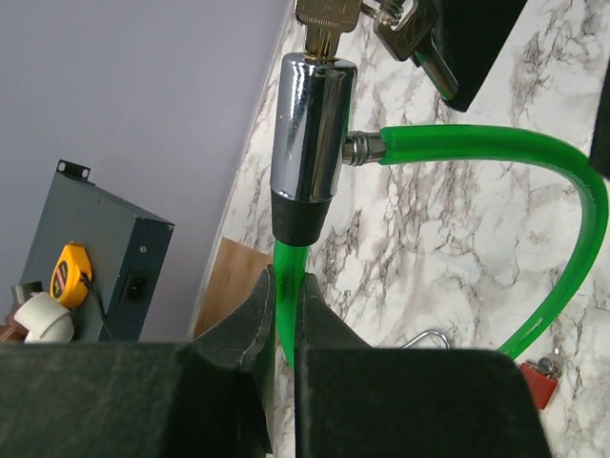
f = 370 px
closer to viewer the small silvery key at <322, 27> vs the surface at <541, 390>	The small silvery key at <322, 27>
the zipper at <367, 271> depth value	No zipper in view
